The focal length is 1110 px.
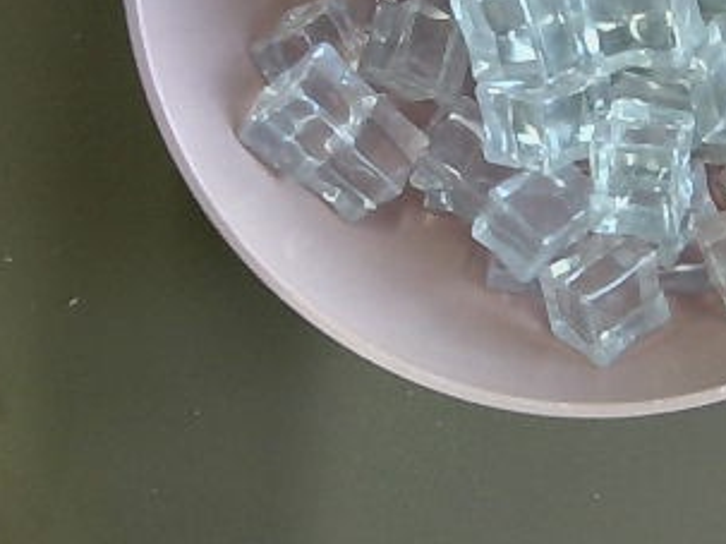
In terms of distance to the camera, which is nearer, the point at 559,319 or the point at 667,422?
the point at 559,319

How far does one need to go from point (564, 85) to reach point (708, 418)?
155 millimetres

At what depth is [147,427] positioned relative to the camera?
1.236 ft

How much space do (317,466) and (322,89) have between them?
5.79 inches

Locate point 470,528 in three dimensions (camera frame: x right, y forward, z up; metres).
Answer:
(0.036, 0.372, -0.084)

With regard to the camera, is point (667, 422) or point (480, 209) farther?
point (667, 422)

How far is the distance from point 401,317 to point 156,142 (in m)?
0.116

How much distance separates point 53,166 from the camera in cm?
35.5

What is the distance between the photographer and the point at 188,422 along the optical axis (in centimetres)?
37.4

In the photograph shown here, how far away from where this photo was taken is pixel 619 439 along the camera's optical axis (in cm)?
35.7

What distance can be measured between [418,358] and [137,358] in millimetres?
139

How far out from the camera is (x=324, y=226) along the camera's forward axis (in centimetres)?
28.3

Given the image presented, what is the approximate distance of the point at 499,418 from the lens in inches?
14.19

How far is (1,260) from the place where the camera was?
36.7cm

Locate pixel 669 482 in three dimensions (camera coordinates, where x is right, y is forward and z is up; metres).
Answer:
(0.099, 0.359, -0.069)

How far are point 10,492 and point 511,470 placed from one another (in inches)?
6.45

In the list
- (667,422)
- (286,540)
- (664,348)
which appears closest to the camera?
(664,348)

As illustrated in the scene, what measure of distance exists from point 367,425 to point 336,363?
2.3 centimetres

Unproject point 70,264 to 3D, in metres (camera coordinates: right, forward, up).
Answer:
(-0.090, 0.364, 0.003)

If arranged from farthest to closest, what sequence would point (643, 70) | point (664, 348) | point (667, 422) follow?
point (667, 422) > point (664, 348) > point (643, 70)

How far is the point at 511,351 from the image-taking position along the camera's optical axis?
0.900ft

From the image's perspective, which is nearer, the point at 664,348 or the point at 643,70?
the point at 643,70

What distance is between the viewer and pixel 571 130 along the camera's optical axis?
0.812ft
